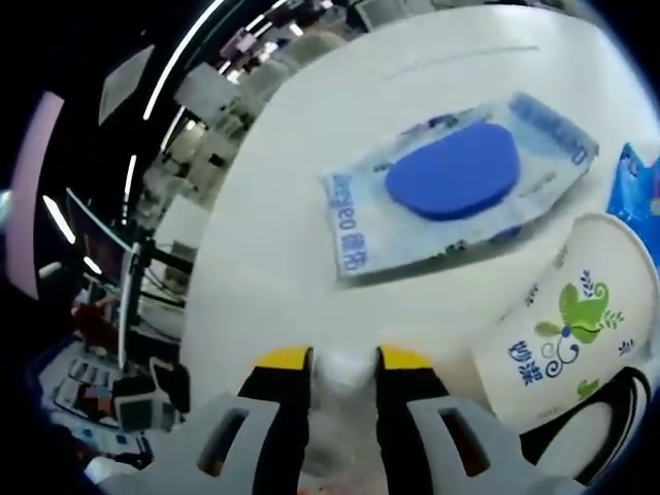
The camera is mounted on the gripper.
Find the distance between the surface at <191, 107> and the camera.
Roughly 126.1 inches
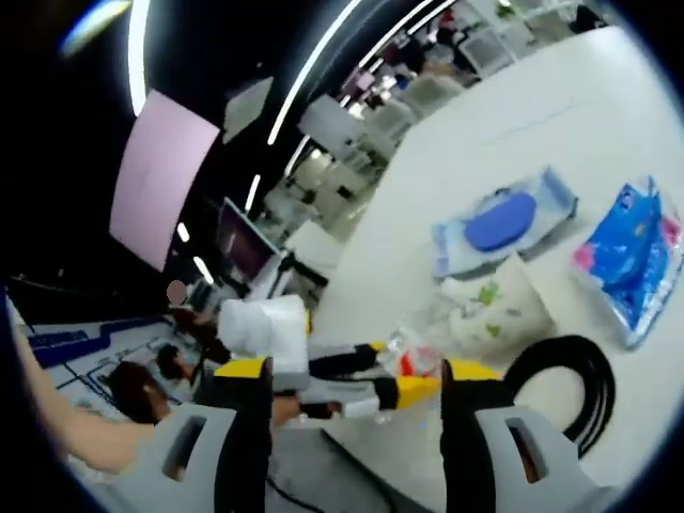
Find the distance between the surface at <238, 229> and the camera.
Roughly 25.0 inches
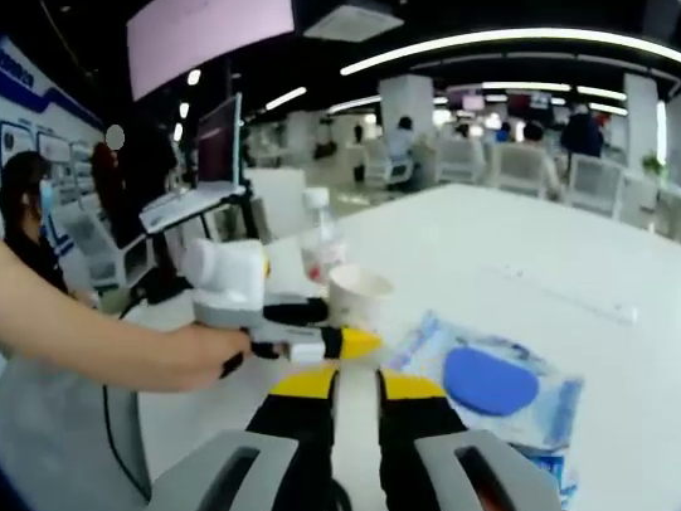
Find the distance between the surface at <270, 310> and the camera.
Roughly 10.8 inches
